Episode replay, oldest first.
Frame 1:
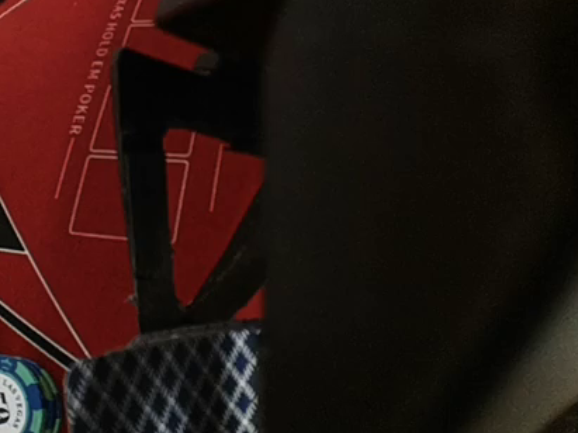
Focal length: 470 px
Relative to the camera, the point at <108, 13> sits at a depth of twenty-two centimetres.
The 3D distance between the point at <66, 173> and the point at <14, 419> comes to ten centimetres.
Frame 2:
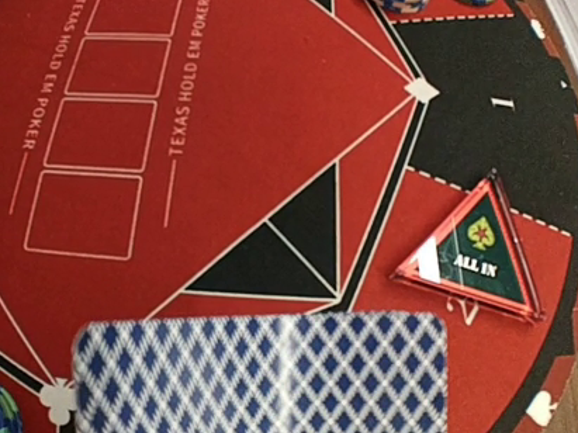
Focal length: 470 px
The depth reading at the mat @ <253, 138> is twenty centimetres.
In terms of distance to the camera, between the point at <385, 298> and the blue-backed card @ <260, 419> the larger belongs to the point at <385, 298>.
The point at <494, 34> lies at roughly twenty-four centimetres from the camera.
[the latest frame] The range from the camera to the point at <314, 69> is twenty-one centimetres.
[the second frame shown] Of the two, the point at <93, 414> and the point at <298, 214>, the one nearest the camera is the point at <93, 414>.
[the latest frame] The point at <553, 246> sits nineteen centimetres from the camera.
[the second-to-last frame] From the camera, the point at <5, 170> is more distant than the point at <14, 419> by five centimetres.
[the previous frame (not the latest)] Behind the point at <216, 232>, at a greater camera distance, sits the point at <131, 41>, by three centimetres.
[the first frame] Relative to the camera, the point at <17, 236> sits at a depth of eighteen centimetres.
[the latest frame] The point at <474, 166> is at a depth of twenty centimetres.
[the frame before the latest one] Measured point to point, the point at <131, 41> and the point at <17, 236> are eleven centimetres apart.
